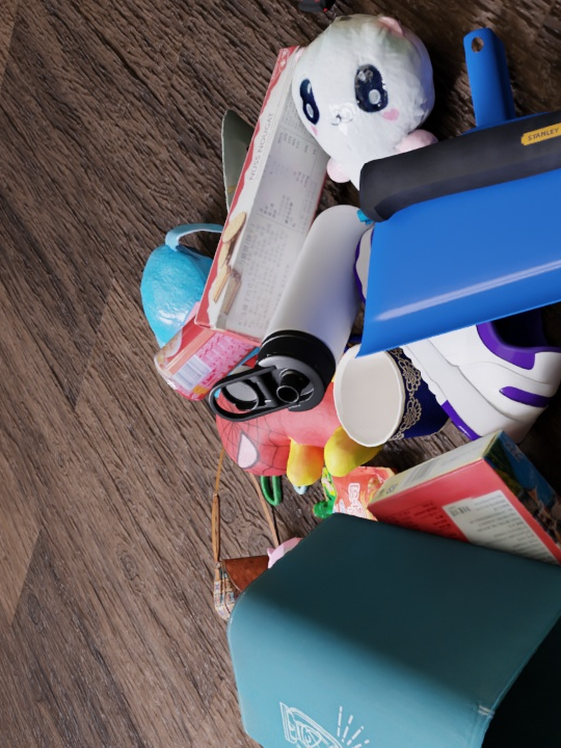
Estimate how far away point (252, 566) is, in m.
1.00
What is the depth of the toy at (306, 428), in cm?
93.2
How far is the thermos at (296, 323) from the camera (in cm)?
82.2
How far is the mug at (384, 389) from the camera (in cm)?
82.7
